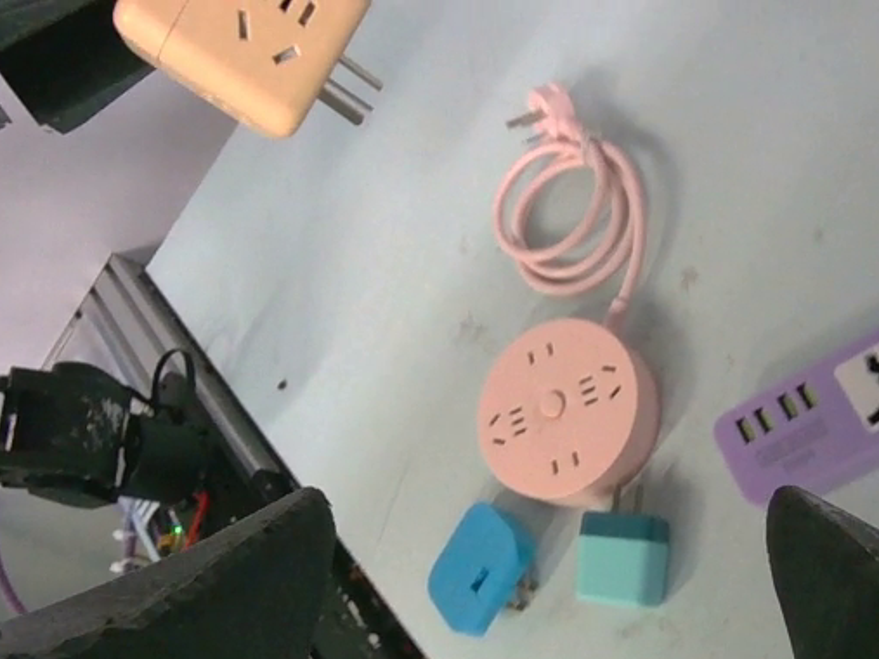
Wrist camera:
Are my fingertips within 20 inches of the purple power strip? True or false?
true

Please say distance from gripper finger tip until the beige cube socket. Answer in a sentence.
The gap is 6.8 inches.

